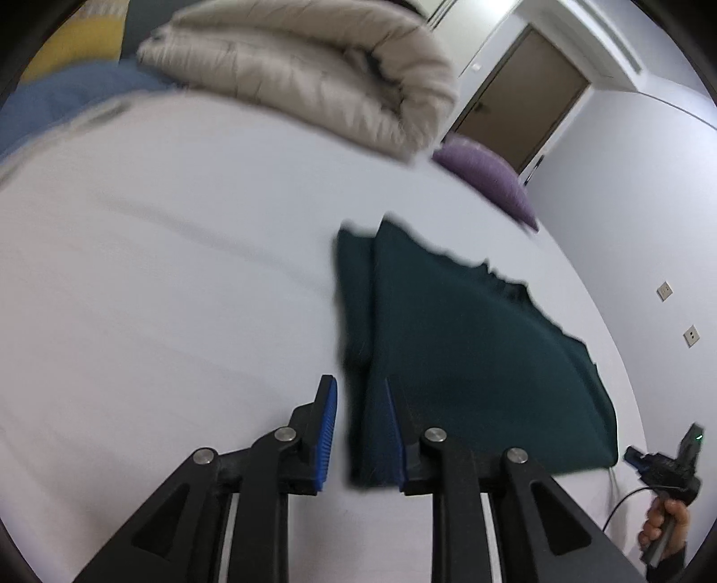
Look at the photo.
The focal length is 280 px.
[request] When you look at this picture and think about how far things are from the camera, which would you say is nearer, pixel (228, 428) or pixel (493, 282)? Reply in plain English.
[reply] In this photo, of pixel (228, 428) and pixel (493, 282), the one closer to the camera is pixel (228, 428).
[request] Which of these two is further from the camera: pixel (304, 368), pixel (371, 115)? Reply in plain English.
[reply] Given pixel (304, 368) and pixel (371, 115), the farther one from the lens is pixel (371, 115).
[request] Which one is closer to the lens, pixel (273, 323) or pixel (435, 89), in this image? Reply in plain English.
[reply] Between pixel (273, 323) and pixel (435, 89), the one closer to the camera is pixel (273, 323).
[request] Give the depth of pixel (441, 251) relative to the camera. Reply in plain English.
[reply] Measured from the camera, pixel (441, 251) is 35.5 cm away.
